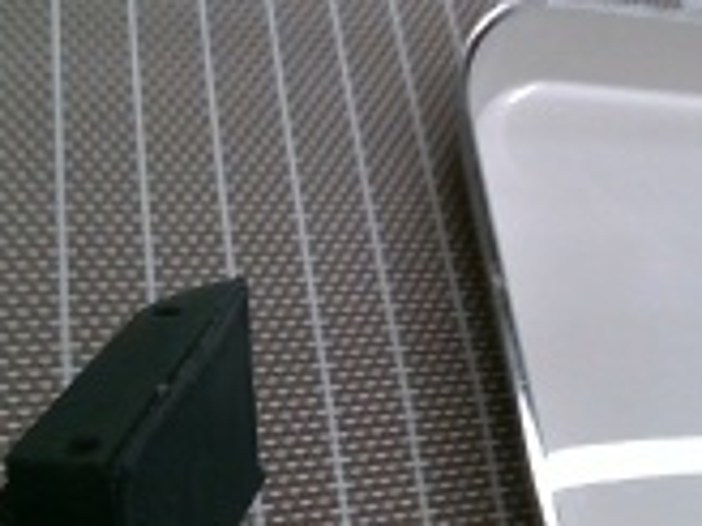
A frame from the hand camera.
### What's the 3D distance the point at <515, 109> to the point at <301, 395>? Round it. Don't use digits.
Eight centimetres.

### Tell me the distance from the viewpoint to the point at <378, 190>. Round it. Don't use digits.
Seventeen centimetres.

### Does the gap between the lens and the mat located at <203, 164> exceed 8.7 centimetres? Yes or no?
Yes.

